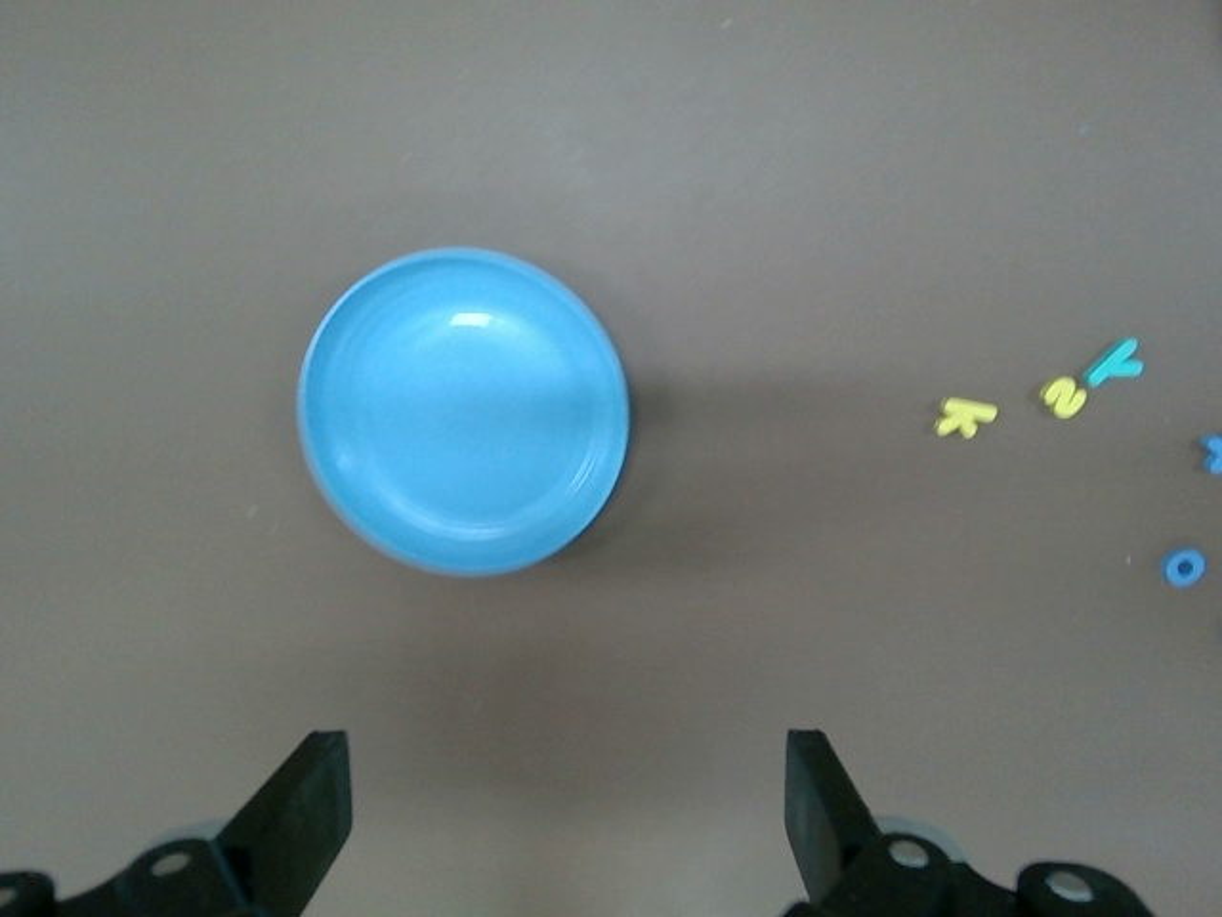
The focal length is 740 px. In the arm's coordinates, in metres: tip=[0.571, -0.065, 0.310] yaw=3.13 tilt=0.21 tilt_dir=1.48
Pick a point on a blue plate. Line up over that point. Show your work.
Blue plate: at (464, 392)
Where the gripper would land: (606, 425)
Error right in the picture ~ -0.087 m
Error up in the picture ~ 0.020 m
Picture right, in the arm's axes = (cos(yaw), sin(yaw)) = (cos(3.13), sin(3.13)) = (-1.000, 0.012)
Picture up, in the arm's axes = (-sin(yaw), cos(yaw)) = (-0.012, -1.000)
Move = error right * picture right + error up * picture up = -0.087 * (-1.000, 0.012) + 0.020 * (-0.012, -1.000) = (0.087, -0.021) m
Goal = tip + move = (0.571, -0.065) + (0.087, -0.021) = (0.658, -0.086) m
Distance to move = sqrt(0.087**2 + (-0.021)**2) = 0.089 m
Lined up to begin with (within 0.02 m)? 0.089 >= 0.02, so no
